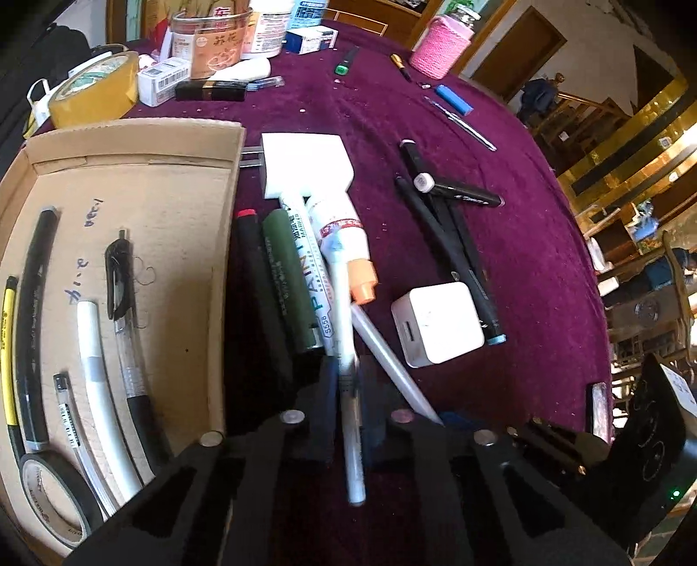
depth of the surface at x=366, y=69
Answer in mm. ~300 mm
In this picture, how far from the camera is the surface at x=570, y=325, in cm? ~25.5 cm
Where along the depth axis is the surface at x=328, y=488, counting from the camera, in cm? ~11.6 cm
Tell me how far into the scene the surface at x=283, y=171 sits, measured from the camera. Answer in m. ~0.147 m
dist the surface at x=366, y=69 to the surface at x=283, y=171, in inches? ~12.4 in
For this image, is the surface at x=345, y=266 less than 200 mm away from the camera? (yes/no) Yes
